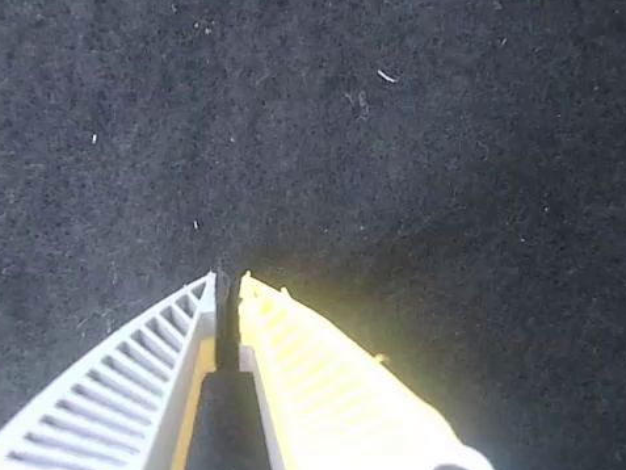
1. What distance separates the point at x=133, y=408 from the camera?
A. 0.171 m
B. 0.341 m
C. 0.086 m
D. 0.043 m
C.
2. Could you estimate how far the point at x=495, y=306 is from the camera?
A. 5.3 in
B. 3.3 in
A.
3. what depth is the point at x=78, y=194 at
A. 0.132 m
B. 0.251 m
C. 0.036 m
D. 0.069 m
A.
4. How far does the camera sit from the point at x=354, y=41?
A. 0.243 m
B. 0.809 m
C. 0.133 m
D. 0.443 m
C.
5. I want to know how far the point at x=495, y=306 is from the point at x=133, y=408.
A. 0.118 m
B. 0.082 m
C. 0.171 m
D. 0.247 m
B.
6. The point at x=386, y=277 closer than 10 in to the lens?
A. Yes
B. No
A.
